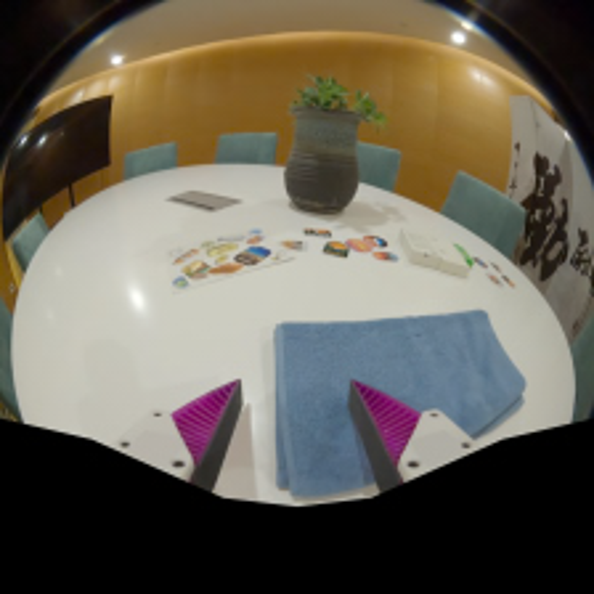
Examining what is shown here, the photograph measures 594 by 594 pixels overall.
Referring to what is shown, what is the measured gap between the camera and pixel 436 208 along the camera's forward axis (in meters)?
2.031

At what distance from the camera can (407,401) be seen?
0.191 m

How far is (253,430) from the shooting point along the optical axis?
17.8 cm

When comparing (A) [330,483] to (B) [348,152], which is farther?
(B) [348,152]

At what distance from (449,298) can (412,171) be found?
2.336 metres

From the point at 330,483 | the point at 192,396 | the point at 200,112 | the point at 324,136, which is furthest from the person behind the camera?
the point at 200,112

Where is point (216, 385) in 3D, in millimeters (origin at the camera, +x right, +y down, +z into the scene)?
(-81, 89, 209)

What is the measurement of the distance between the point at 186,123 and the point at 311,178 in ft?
10.029

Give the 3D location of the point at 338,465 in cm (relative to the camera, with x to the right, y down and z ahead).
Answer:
(3.2, 13.4, 14.5)

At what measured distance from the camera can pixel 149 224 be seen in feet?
1.698

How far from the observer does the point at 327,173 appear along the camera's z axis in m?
0.492

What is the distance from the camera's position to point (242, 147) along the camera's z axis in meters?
1.436

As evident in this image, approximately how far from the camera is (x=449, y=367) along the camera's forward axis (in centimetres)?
22.1

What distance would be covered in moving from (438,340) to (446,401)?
9.0 cm

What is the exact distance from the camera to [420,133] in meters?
1.698

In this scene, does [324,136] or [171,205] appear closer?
[324,136]

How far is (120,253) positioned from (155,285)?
198mm

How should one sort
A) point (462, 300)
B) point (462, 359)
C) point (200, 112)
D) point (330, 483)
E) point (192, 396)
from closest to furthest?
point (330, 483) < point (192, 396) < point (462, 359) < point (462, 300) < point (200, 112)

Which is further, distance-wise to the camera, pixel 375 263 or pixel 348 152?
pixel 348 152

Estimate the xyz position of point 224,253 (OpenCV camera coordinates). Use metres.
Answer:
(-0.133, -0.078, 0.402)

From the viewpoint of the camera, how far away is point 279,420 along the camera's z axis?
0.180 metres

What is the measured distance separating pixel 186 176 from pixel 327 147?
93.7 centimetres

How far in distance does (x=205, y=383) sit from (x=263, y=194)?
655 millimetres
